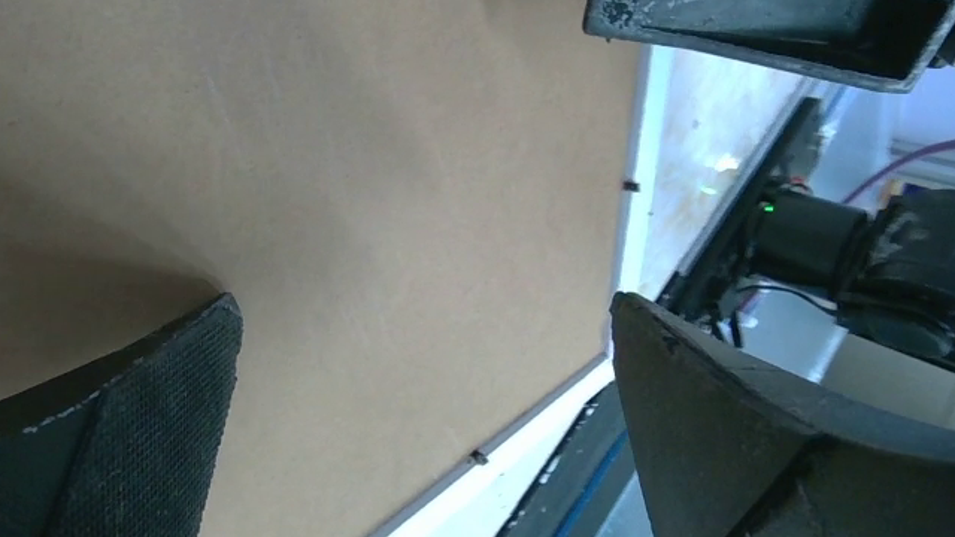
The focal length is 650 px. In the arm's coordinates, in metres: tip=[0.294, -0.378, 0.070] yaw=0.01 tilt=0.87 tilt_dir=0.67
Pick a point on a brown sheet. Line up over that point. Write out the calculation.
Brown sheet: pixel (164, 85)
Going straight down, the gripper lands at: (336, 264)
Gap right in the picture ≈ -0.040 m
Gap up in the picture ≈ 0.051 m
Picture right, in the arm's axes = (cos(yaw), sin(yaw)) = (cos(0.01), sin(0.01)) = (1.000, 0.010)
Picture up, in the arm's axes = (-sin(yaw), cos(yaw)) = (-0.010, 1.000)
Move = gap right * picture right + gap up * picture up = -0.040 * (1.000, 0.010) + 0.051 * (-0.010, 1.000) = (-0.041, 0.051) m
Target = tip + move = (0.294, -0.378) + (-0.041, 0.051) = (0.253, -0.327) m
Distance to move = sqrt((-0.041)^2 + 0.051^2) = 0.065 m
Lined up to begin with (within 0.02 m)? 0.065 >= 0.02, so no
